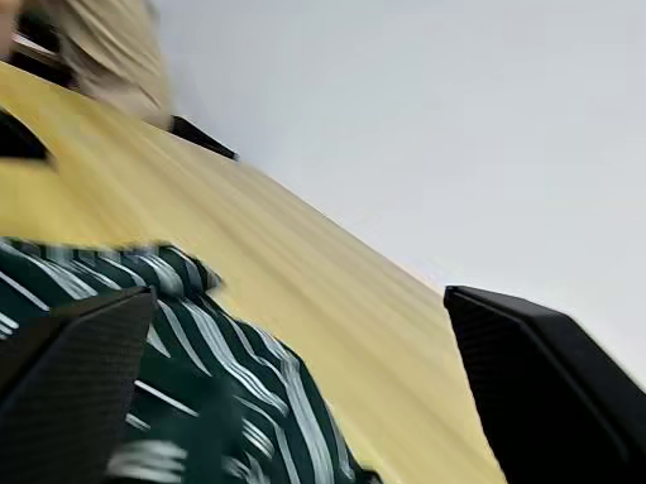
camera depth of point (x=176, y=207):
0.481 meters
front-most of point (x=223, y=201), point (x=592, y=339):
point (x=592, y=339)
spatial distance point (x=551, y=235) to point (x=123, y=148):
0.686 meters
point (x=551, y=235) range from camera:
0.628 meters
